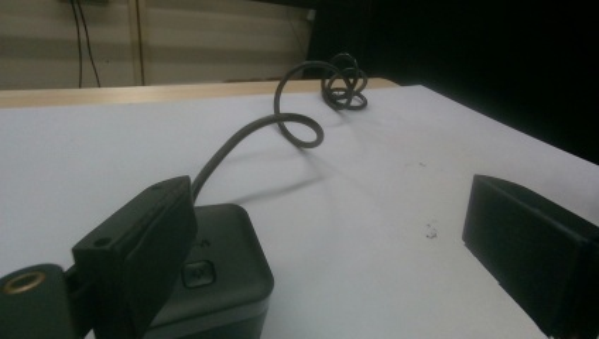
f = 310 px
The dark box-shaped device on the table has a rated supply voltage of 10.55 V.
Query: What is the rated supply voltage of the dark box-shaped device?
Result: 10.55 V
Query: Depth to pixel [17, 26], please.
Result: I'd estimate 102.0 cm.
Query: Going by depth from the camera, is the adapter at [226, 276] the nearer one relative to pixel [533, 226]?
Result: no
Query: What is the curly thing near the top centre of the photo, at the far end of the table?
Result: a coiled dark cable
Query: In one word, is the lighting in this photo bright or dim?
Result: Dim
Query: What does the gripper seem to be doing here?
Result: reaching for a dark box-shaped device
